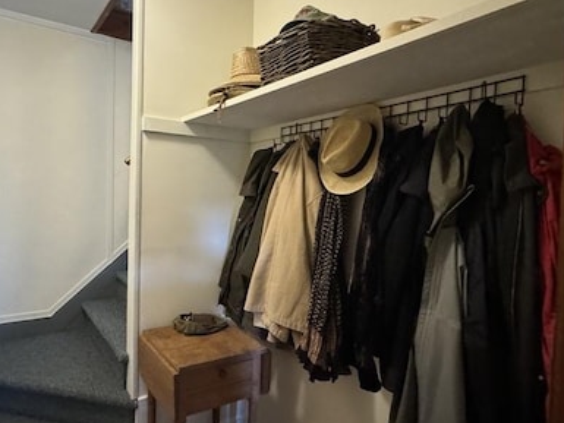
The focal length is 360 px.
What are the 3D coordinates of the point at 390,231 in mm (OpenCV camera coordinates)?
(309, 61, 1099)

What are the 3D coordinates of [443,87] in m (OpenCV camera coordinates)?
(0.49, -0.39, 1.17)

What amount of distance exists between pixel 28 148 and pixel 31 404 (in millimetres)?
1439

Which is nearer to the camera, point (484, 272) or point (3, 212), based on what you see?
point (484, 272)

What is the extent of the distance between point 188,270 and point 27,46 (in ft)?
5.60

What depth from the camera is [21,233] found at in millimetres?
2054

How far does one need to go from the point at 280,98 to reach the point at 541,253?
2.92 ft

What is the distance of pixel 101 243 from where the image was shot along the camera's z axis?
2354 mm

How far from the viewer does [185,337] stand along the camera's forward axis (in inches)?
60.7

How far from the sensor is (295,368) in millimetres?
1693

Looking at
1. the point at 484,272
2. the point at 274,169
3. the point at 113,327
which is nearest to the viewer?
the point at 484,272

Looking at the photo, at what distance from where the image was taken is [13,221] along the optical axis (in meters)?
2.03

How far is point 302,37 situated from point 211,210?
37.2 inches

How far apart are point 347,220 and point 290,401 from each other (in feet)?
3.14

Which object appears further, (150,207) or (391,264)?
(150,207)

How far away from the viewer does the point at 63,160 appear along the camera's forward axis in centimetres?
216

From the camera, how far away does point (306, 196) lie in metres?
1.41

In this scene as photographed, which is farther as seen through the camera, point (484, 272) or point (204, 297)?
point (204, 297)

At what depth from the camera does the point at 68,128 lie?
216 cm

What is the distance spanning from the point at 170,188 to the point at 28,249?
1203 mm

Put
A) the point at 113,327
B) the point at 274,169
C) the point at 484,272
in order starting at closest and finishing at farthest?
the point at 484,272 < the point at 274,169 < the point at 113,327

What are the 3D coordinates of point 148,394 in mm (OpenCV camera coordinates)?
(-606, 818, 1539)

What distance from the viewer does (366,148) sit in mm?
1238
